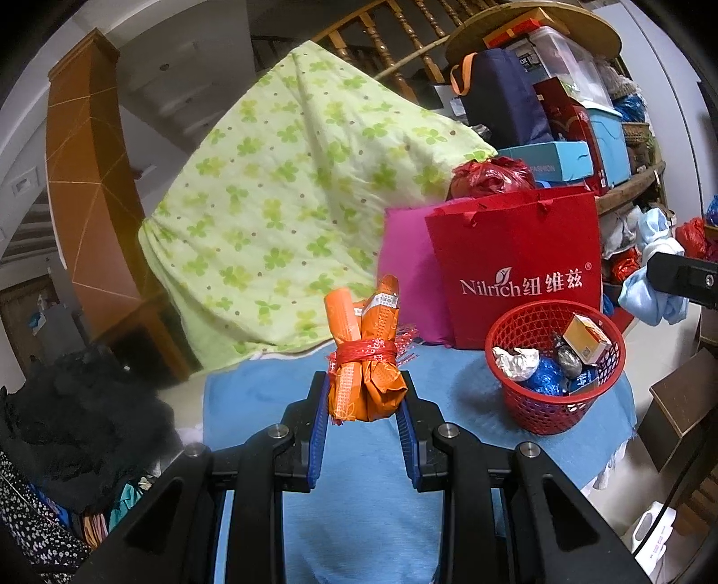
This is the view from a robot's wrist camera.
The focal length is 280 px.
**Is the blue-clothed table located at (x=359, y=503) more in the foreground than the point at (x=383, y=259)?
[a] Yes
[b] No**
[a]

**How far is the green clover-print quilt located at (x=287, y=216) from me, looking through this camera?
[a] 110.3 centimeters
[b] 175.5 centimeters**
[a]

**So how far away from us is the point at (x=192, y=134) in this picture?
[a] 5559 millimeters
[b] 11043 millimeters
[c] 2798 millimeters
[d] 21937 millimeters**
[c]

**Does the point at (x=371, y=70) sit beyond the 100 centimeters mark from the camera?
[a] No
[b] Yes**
[b]

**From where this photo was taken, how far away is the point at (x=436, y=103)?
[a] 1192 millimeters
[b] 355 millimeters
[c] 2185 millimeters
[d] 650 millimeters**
[a]

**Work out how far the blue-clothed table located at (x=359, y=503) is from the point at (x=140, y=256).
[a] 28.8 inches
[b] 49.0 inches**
[b]

